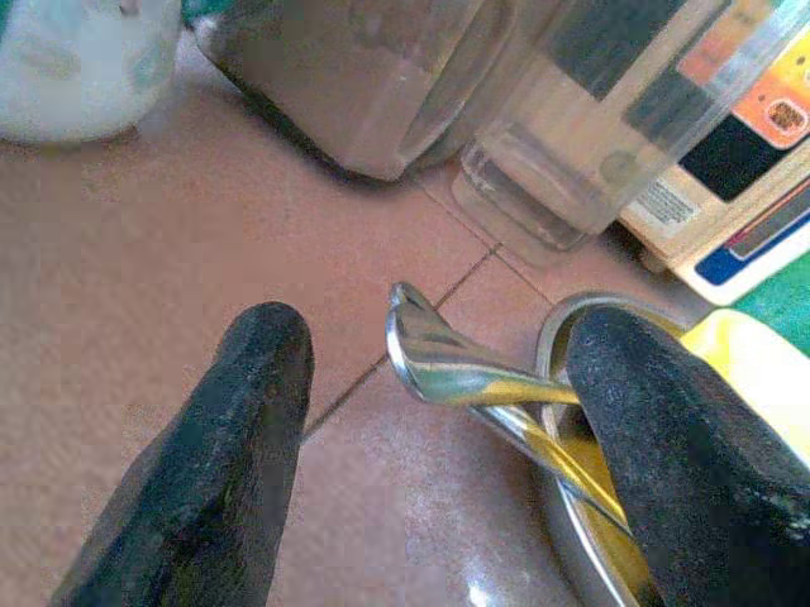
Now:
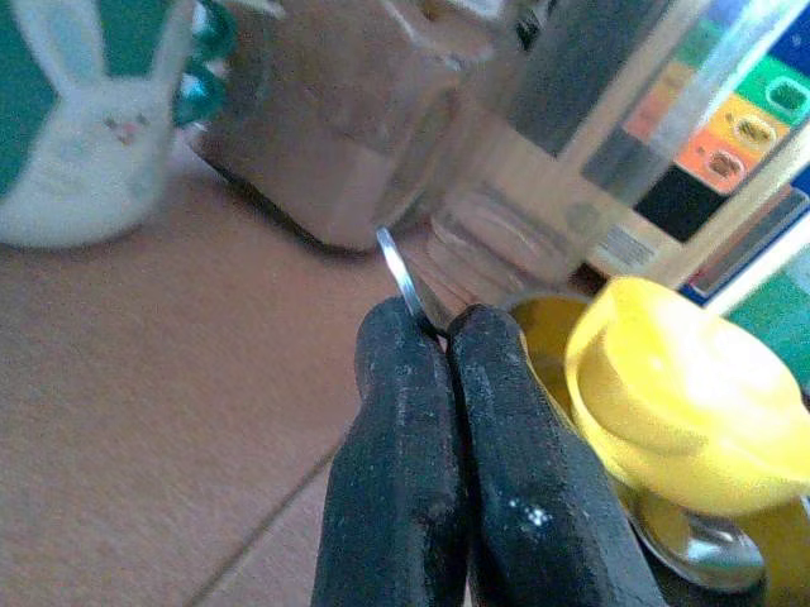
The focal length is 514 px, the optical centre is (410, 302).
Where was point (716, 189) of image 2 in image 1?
[773, 143]
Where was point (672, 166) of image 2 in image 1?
[728, 115]
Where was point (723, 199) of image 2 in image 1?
[779, 154]
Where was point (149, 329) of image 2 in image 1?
[148, 240]
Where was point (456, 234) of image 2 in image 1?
[485, 175]
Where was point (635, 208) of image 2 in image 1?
[680, 161]
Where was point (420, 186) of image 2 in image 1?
[454, 113]
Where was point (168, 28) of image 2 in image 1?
out of view
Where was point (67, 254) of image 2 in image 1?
[57, 150]
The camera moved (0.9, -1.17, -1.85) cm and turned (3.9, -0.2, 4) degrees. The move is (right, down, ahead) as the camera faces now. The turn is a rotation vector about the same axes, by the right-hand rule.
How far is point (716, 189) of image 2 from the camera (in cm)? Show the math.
Same point in image 1: (773, 143)
Lens distortion: small
With the camera's turn undone = (773, 143) rotated by (-3.9, 0.2, -4) degrees = (758, 156)
Disparity in x = 758 - 716 = 42 px
Pixels from centre = 758 - 410 = 348 px
Depth = (focal length · move right - pixels from centre · move ahead) / disparity = (514 · 0.9 - 348 · (-1.85)) / 42 = (462.6 - (-643.8)) / 42 = 1106.4 / 42 = 26.3 cm
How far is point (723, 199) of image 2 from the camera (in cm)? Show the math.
Same point in image 1: (779, 154)
Lens distortion: small
With the camera's turn undone = (779, 154) rotated by (-3.9, 0.2, -4) degrees = (765, 166)
Disparity in x = 765 - 723 = 42 px
Pixels from centre = 765 - 410 = 355 px
Depth = (focal length · move right - pixels from centre · move ahead) / disparity = (514 · 0.9 - 355 · (-1.85)) / 42 = (462.6 - (-656.75)) / 42 = 1119.35 / 42 = 26.7 cm
